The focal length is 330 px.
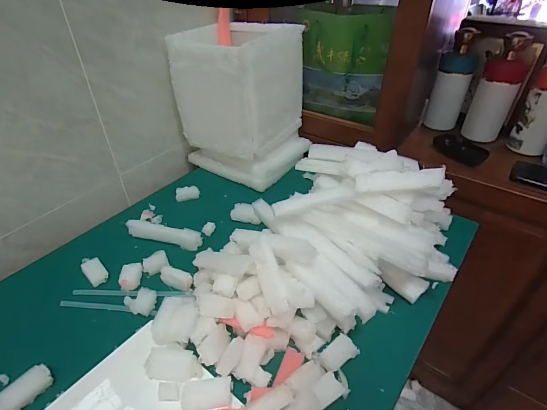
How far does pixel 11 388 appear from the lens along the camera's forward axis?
0.386 m

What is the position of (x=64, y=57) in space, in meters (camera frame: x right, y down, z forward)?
(-0.350, -0.245, 0.538)

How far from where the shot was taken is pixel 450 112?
2.644 ft

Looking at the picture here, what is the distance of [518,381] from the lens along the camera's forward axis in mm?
904

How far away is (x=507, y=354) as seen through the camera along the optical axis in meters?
0.878

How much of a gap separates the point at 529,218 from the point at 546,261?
9.3 cm

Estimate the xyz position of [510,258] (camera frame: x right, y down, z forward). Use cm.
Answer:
(51.8, 11.8, 75.7)

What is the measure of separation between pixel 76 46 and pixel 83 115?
0.119 meters

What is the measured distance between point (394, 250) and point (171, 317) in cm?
31.3

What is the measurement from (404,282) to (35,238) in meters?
0.647

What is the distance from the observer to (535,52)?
0.660 metres

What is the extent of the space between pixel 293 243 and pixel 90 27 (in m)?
0.500

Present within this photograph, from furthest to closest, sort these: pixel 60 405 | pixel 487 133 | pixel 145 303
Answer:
pixel 487 133 > pixel 145 303 > pixel 60 405

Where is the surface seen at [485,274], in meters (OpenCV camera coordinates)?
(0.500, 0.164, 0.813)

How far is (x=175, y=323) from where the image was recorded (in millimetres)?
436

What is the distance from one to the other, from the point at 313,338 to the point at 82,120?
561 mm

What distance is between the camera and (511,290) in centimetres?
77.6

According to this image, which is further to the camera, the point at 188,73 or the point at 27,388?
the point at 188,73

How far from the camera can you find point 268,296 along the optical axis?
1.450 feet

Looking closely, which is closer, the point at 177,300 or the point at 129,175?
the point at 177,300

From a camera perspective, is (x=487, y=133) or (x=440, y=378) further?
(x=440, y=378)

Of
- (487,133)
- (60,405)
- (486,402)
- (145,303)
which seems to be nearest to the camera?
(60,405)

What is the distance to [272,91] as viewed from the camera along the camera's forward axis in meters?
0.673
